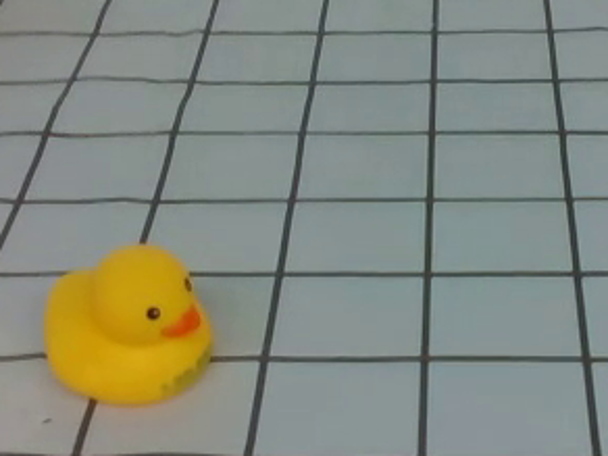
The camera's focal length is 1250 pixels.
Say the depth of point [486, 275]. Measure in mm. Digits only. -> 343
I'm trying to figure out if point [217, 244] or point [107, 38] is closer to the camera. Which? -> point [217, 244]
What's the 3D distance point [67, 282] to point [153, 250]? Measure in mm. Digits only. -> 27
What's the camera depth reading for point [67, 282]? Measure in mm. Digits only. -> 324
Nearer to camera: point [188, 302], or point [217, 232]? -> point [188, 302]
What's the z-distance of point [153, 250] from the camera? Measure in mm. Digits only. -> 311
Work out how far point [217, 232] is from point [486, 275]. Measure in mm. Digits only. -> 79
